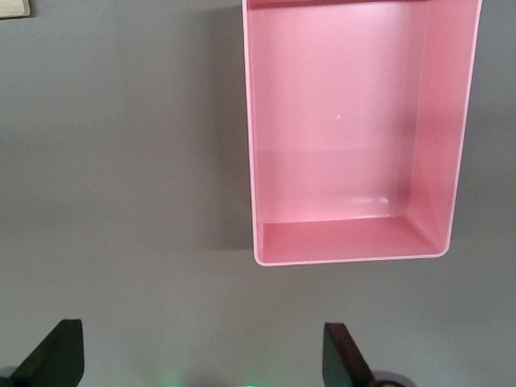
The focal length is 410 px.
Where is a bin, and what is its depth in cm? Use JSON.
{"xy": [442, 116], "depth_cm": 49.4}
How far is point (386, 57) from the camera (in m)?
0.522
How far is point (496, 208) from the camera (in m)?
0.591
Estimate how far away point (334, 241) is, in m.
0.539
